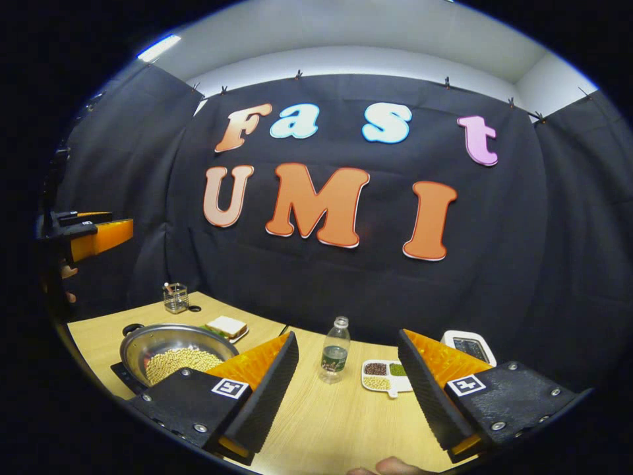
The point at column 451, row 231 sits 63.6cm from the camera.
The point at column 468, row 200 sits 59.8cm from the camera.
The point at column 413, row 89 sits 58.0cm from the camera.
